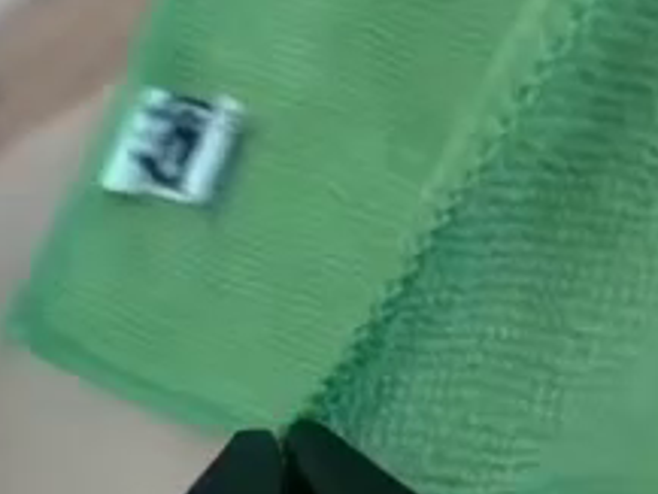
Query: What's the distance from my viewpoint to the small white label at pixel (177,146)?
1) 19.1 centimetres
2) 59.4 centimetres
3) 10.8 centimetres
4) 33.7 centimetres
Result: 1
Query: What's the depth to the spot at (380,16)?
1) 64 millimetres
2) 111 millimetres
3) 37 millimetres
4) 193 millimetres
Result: 4
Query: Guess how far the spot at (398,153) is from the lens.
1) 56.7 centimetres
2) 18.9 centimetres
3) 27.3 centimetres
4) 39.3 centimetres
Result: 2
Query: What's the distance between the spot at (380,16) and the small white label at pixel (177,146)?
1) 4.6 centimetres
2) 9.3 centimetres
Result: 1
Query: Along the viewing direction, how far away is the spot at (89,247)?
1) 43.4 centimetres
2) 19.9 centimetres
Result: 2
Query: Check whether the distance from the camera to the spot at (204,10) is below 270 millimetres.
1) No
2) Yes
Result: 2
